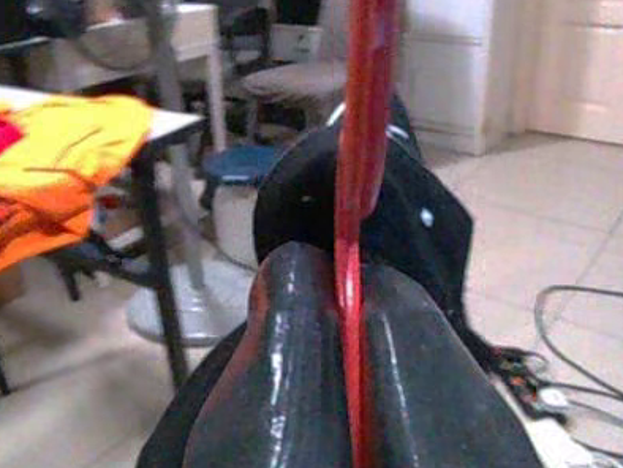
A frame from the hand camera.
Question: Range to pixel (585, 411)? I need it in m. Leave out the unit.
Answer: 1.260

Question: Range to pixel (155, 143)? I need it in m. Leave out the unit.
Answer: 0.753

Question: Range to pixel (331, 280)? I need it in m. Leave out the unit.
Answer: 0.081

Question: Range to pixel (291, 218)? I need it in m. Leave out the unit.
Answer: 0.105

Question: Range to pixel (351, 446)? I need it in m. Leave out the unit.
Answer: 0.063

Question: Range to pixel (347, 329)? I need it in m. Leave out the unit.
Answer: 0.073

